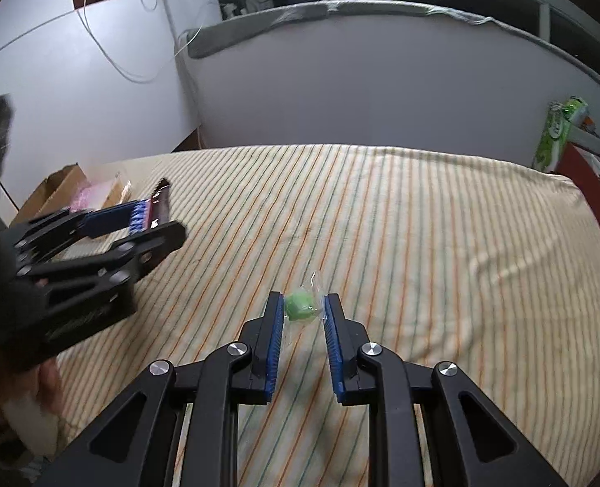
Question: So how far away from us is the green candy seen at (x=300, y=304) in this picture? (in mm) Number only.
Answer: 124

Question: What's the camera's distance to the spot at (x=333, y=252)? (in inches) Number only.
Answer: 6.8

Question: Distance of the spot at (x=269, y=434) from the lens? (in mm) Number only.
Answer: 102

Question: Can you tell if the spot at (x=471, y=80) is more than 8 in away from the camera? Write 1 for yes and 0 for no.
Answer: 1

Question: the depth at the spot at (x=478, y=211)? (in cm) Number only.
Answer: 17.0

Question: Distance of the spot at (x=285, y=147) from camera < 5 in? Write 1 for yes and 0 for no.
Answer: 0

